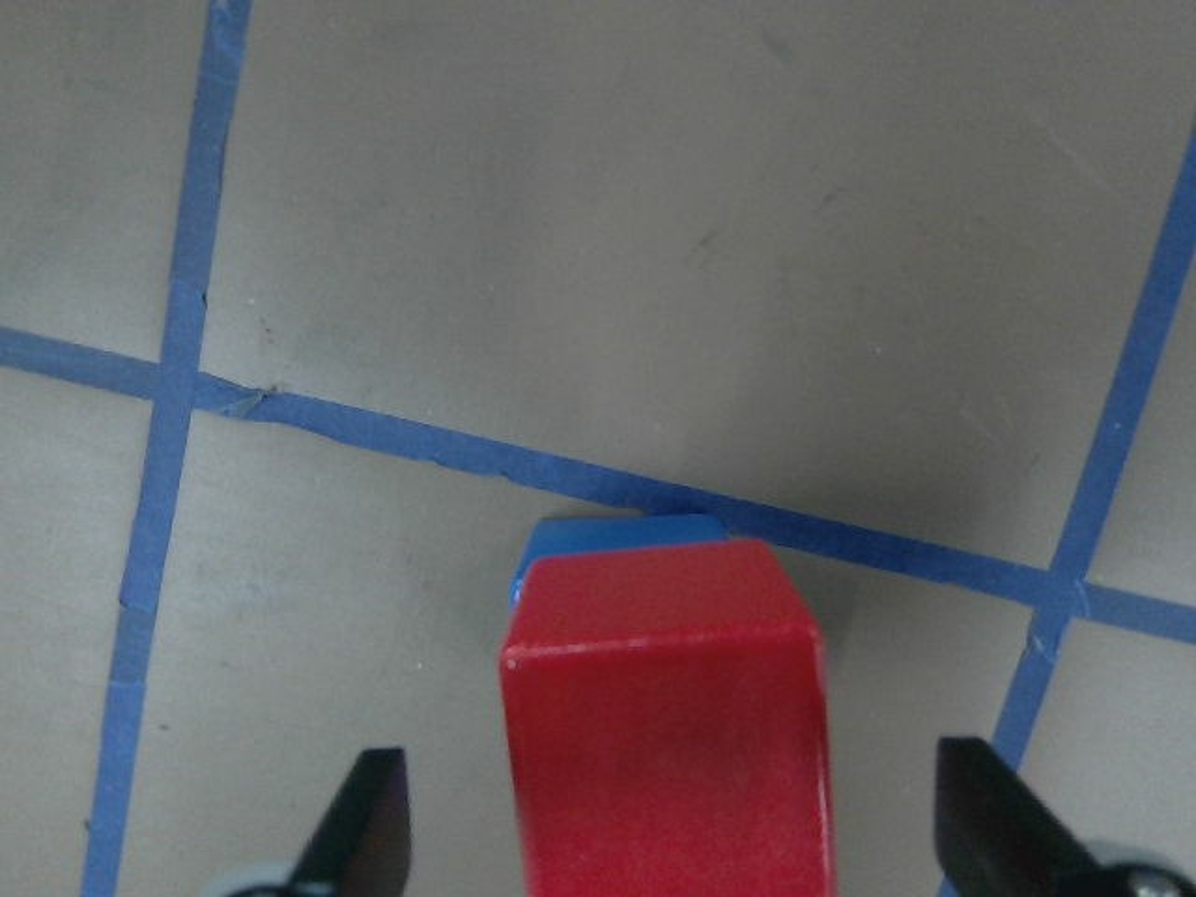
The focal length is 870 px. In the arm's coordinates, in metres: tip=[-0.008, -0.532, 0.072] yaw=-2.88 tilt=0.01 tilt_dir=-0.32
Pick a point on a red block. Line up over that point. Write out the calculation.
Red block: at (664, 731)
Where the gripper would land: (665, 761)
Gap right in the picture ≈ -0.001 m
Gap up in the picture ≈ 0.017 m
Picture right, in the arm's axes = (cos(yaw), sin(yaw)) = (cos(-2.88), sin(-2.88)) = (-0.966, -0.259)
Picture up, in the arm's axes = (-sin(yaw), cos(yaw)) = (0.259, -0.966)
Move = gap right × picture right + gap up × picture up = -0.001 × (-0.966, -0.259) + 0.017 × (0.259, -0.966) = (0.005, -0.016) m
Target = tip + move = (-0.008, -0.532) + (0.005, -0.016) = (-0.003, -0.548) m
Distance to move = √(0.005² + (-0.016)²) = 0.017 m
Lined up already (within 0.02 m)? 0.017 < 0.02, so yes
